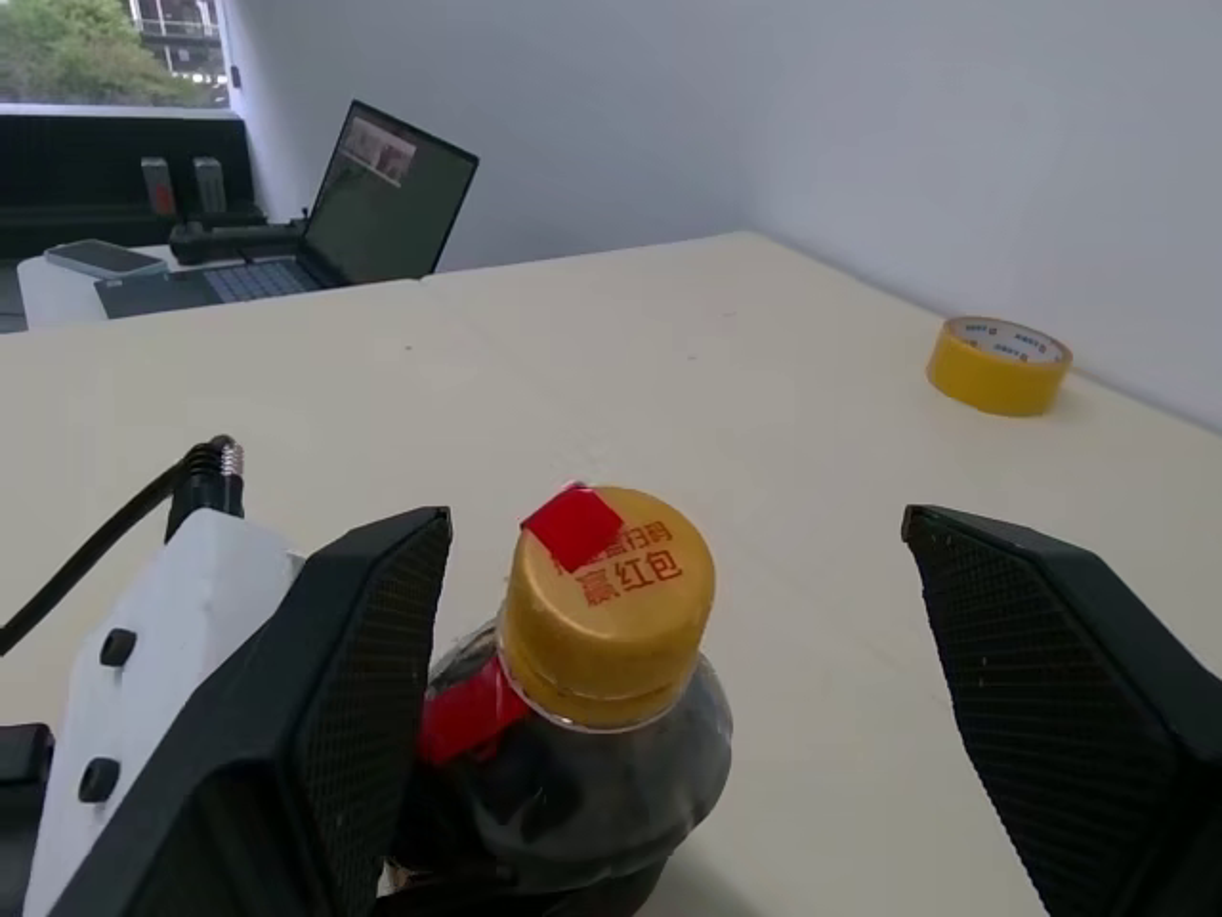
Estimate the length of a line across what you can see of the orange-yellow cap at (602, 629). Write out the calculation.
Actual span ≈ 3.5 cm
Edge pixels: (582, 725), (632, 491)
Apparent span = √((632 - 582)² + (725 - 491)²) = 239 px
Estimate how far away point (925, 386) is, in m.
0.529
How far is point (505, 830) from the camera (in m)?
0.121
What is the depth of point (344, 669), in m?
0.067
